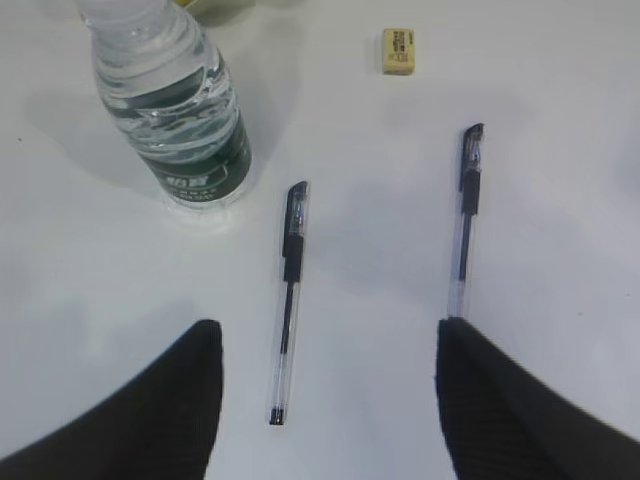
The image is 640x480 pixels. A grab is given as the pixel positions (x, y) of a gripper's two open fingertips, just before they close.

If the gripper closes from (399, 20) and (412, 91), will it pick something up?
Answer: Yes

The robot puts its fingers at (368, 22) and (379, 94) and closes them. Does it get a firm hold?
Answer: No

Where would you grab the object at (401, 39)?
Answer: [[368, 53], [427, 56]]

